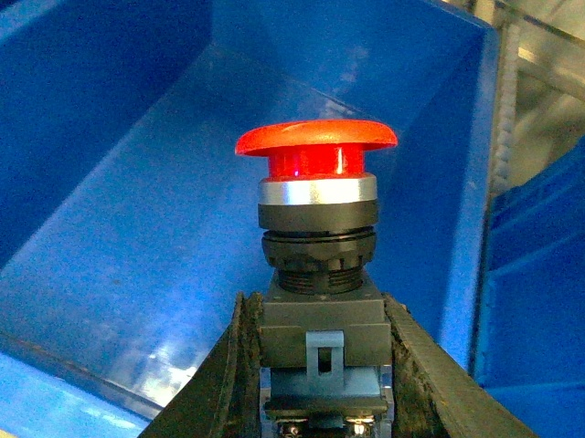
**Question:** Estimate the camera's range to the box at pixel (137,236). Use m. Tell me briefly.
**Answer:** The camera is separated from the box at pixel (137,236) by 0.348 meters.

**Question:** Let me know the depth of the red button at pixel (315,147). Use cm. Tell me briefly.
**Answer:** In this image, the depth of the red button at pixel (315,147) is roughly 8.3 centimeters.

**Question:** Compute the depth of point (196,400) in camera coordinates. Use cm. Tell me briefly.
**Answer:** The range from the camera to point (196,400) is 6.5 centimeters.

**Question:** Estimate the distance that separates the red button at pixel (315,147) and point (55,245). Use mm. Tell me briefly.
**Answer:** The red button at pixel (315,147) and point (55,245) sit about 326 millimeters from each other.

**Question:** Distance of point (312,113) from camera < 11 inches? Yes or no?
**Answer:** no

